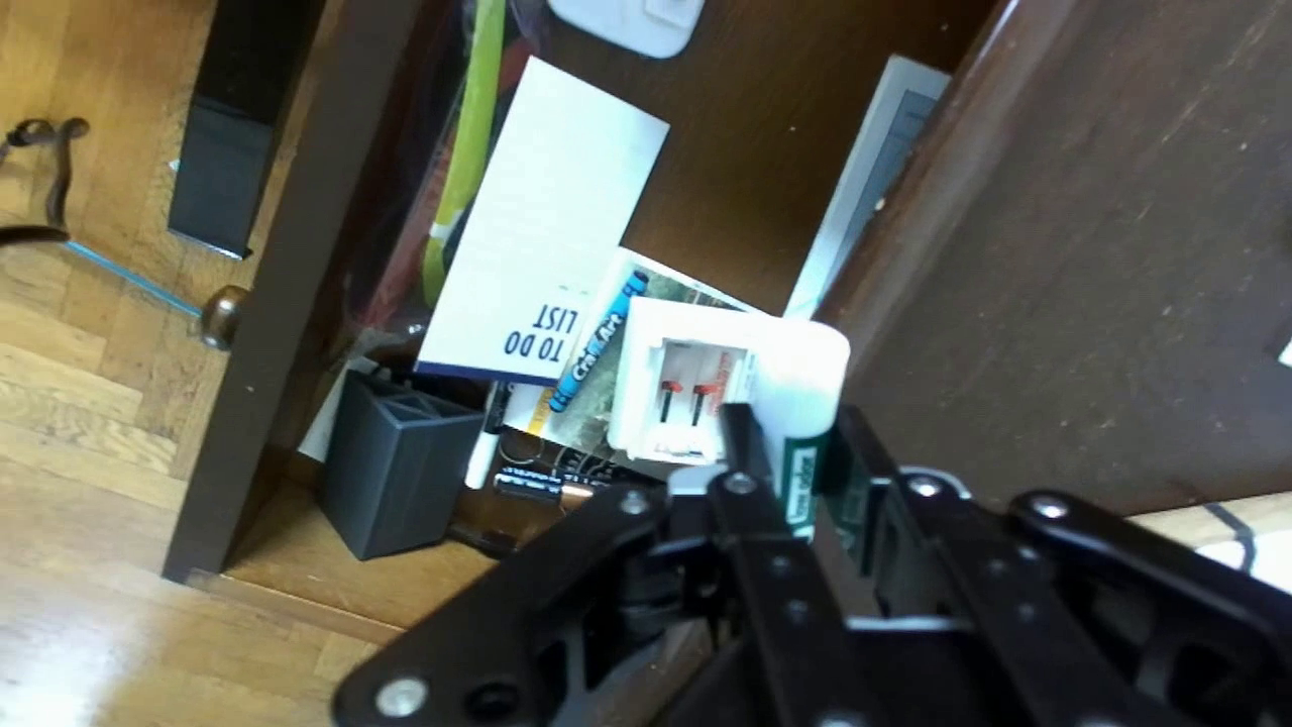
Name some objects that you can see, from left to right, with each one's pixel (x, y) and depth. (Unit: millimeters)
1. white paper card: [315, 443], 346 mm
2. dark gray plastic box: [396, 462], 312 mm
3. white marker: [483, 451], 343 mm
4. blue crayon: [568, 386], 339 mm
5. white paper card: [571, 162], 288 mm

